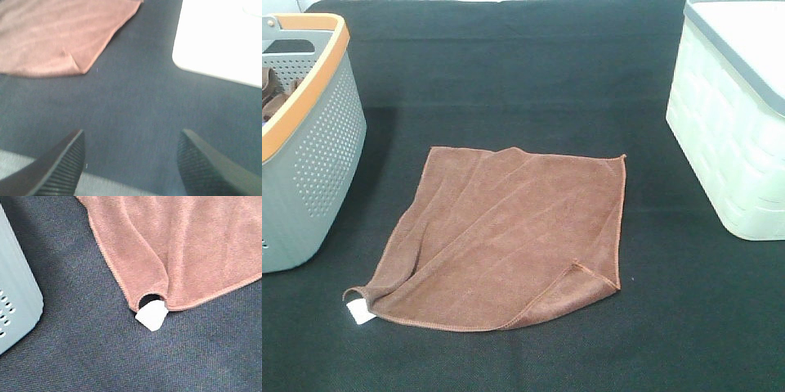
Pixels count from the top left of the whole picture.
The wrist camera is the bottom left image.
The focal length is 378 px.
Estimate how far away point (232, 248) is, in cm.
40.5
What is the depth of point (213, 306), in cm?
38.1
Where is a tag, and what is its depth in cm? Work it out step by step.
Location: (150, 315)
Opposite edges: (144, 325), (163, 301)
Span in the image = √((163 - 144)² + (325 - 301)²) = 31 px
Physical span ≈ 3.0 cm
Depth = focal length · physical span / span in the image = 378 · 3.0 / 31 = 36.6 cm
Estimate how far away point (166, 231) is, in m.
0.425
